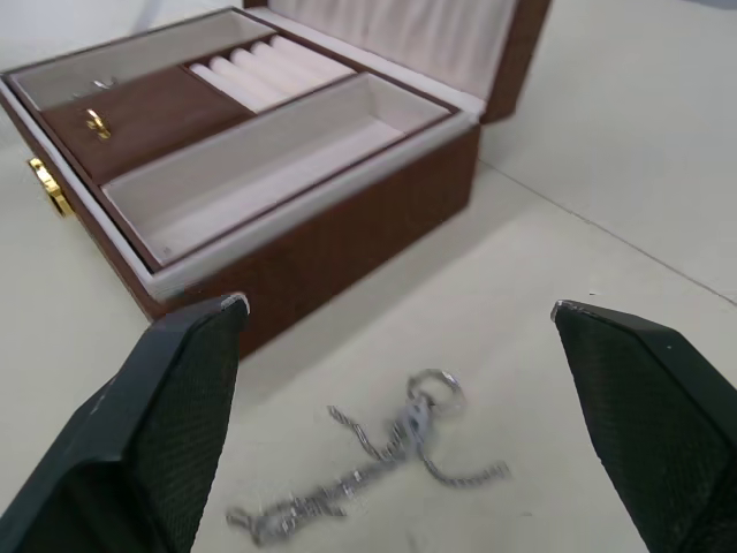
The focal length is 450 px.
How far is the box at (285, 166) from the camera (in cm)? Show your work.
Actual size ~ 20.2 cm
Endpoints: (84, 225), (518, 99)
Apparent size = sqrt((518 - 84)**2 + (225 - 99)**2) = 452 px
Depth = focal length * actual size / apparent size = 450 * 20.2 / 452 = 20.1 cm
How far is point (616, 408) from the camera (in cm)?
7.9
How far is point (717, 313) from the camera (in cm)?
19.7
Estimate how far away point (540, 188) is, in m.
0.26
